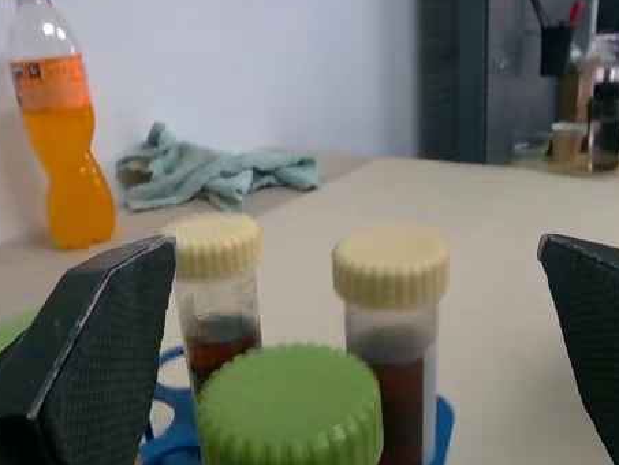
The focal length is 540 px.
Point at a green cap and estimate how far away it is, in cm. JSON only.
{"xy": [290, 427], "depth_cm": 8.9}
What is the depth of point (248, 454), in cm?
8.5
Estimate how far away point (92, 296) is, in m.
0.070
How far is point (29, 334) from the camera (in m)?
0.065
